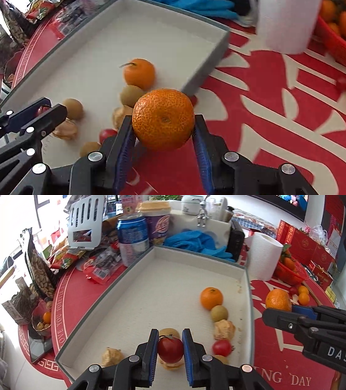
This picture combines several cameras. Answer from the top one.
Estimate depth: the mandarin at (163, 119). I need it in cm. The camera sees the mandarin at (163, 119) at a depth of 10.1 centimetres.
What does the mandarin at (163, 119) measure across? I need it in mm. The true width of the mandarin at (163, 119) is 36 millimetres.
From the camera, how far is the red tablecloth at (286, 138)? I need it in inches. The camera is separated from the red tablecloth at (286, 138) by 6.0 inches.
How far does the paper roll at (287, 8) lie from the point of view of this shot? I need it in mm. The range from the camera to the paper roll at (287, 8) is 169 millimetres.
